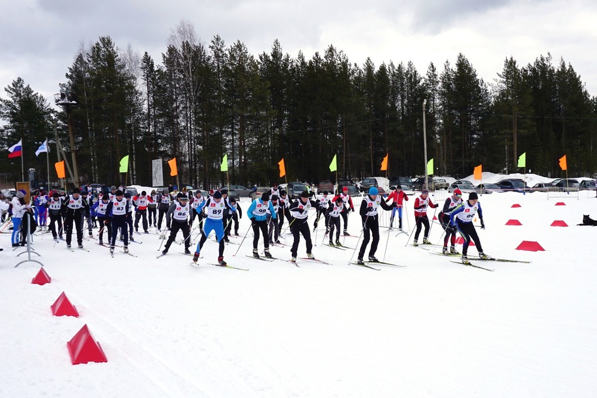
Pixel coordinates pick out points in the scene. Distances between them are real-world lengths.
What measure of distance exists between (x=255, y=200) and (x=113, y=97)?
38.4m

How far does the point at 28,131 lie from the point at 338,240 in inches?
2149

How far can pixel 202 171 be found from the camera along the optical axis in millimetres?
49463

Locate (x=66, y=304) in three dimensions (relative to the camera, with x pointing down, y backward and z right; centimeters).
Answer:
(153, -668, -336)

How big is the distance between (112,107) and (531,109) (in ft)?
167

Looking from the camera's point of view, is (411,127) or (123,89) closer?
(123,89)

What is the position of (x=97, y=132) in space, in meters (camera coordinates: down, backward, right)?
(-7.27, -49.73, -21.93)

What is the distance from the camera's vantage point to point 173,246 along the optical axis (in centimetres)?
1552

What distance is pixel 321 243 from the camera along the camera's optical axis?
16025 mm

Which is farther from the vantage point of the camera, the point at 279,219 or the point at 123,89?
the point at 123,89

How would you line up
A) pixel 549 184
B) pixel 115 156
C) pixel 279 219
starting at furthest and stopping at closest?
pixel 115 156
pixel 549 184
pixel 279 219

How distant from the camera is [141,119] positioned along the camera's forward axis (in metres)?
51.5

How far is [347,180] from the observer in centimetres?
5041

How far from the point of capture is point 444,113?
5990 cm

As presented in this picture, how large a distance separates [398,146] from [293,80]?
18214 millimetres

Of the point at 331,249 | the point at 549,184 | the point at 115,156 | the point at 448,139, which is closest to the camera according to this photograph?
the point at 331,249

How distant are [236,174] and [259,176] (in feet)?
10.2

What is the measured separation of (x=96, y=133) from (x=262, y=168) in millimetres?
19739

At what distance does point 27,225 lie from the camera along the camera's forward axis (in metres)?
12.4

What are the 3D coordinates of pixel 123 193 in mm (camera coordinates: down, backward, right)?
(-163, -13972, -5363)

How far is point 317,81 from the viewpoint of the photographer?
5228cm

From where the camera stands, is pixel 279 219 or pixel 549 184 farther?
pixel 549 184

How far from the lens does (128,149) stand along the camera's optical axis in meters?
49.4
